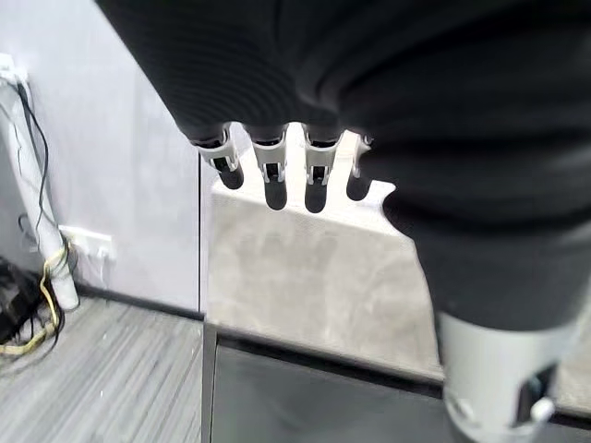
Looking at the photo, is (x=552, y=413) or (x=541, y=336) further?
(x=552, y=413)

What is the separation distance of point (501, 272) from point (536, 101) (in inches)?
1.49

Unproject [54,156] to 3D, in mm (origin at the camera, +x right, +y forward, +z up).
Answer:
(-627, 743, 208)

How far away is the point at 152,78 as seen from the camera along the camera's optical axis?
0.247 ft

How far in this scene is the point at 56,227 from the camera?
813mm

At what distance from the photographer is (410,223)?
70 mm

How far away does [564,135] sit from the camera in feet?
0.148

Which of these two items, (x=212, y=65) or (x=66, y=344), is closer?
(x=212, y=65)

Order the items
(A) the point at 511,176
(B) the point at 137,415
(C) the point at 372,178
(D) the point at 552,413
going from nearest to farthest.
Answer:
(A) the point at 511,176 < (C) the point at 372,178 < (D) the point at 552,413 < (B) the point at 137,415

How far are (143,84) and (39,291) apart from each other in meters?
0.698

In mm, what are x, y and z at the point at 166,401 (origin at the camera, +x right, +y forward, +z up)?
(-348, 761, -429)

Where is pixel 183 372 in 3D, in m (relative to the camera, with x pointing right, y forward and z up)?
(-0.332, 0.829, -0.383)

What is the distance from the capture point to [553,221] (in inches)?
2.16

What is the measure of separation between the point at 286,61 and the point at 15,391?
1043 millimetres

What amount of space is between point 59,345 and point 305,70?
3.540ft

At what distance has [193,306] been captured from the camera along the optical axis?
0.952 metres

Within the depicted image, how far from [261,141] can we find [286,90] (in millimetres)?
62

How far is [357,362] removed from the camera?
0.365 meters

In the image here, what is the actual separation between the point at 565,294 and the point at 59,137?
3.144 feet

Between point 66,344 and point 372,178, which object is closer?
point 372,178

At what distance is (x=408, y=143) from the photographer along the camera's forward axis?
0.191ft

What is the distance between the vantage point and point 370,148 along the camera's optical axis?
0.227ft

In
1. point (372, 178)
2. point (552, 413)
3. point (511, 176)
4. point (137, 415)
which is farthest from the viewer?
point (137, 415)
